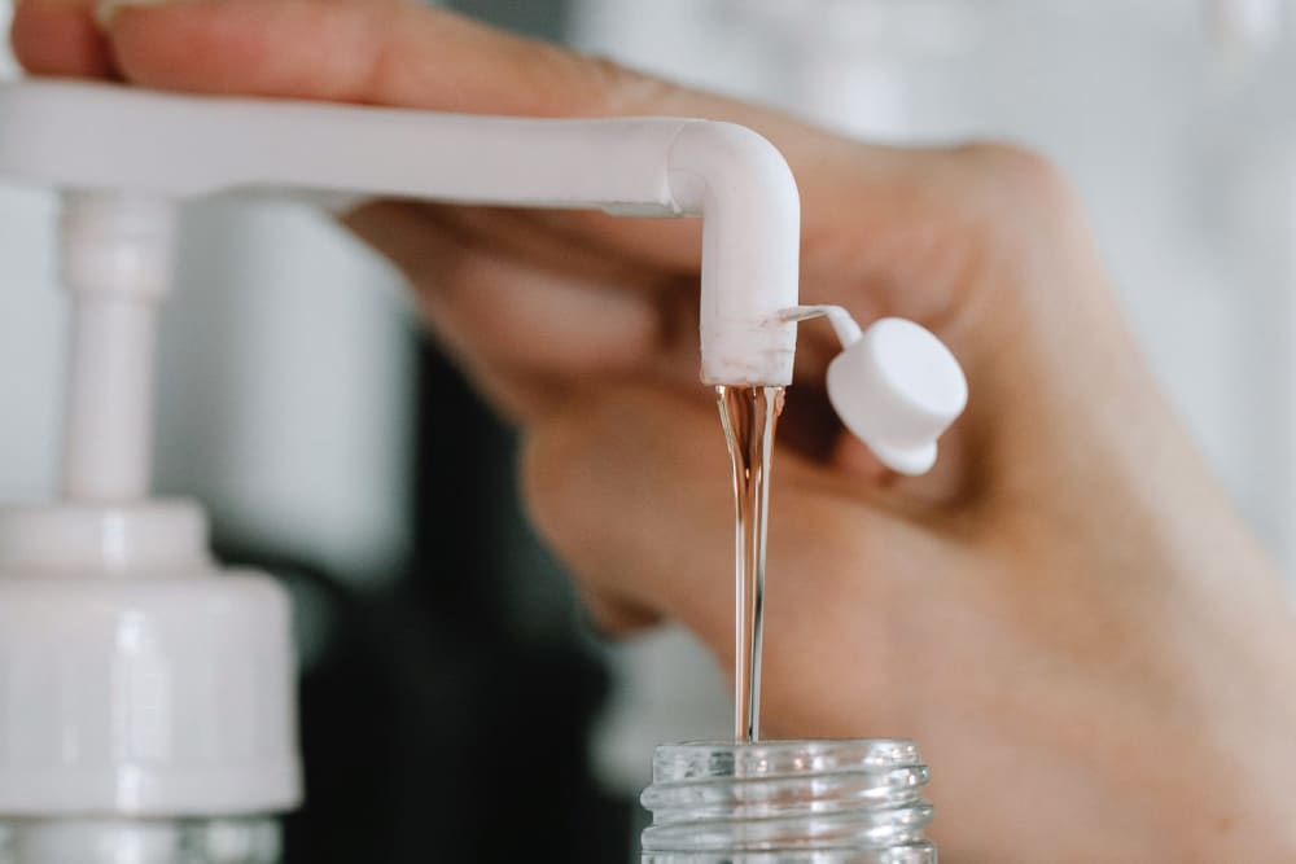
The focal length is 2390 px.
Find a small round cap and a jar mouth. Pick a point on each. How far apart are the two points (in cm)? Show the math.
Small round cap: at (898, 393), depth ≈ 24.1 cm
Jar mouth: at (780, 757), depth ≈ 24.2 cm
Offset in the image plane ≈ 3.9 cm
Depth offset = 24.2 - 24.1 = 0.1 cm
Straight-line distance = √(offset in the image plane² + depth offset²) = √(3.9² + 0.1²) = 3.9 cm
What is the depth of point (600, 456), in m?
0.326
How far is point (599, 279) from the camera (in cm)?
32.9
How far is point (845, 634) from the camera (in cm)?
29.6
